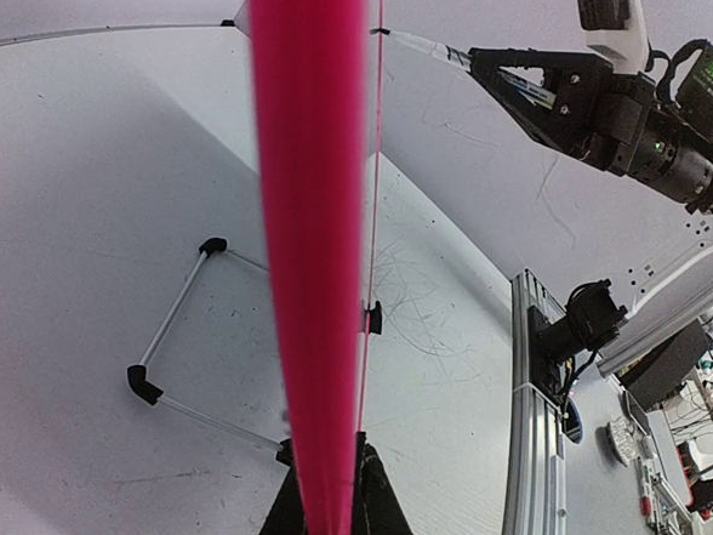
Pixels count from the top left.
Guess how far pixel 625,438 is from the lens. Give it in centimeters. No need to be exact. Seen from the camera, pixel 625,438 lies at a depth of 63cm.
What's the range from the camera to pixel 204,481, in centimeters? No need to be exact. Pixel 204,481 has a depth from the camera of 21cm.
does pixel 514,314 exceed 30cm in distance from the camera Yes
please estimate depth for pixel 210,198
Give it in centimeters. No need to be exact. The distance from the camera to pixel 210,198 is 36cm.
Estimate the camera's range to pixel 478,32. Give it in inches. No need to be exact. Relative to the camera, pixel 478,32 sits at a depth of 22in.
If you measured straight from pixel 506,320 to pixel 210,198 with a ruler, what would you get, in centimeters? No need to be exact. As the crow flies, pixel 506,320 to pixel 210,198 is 48cm.
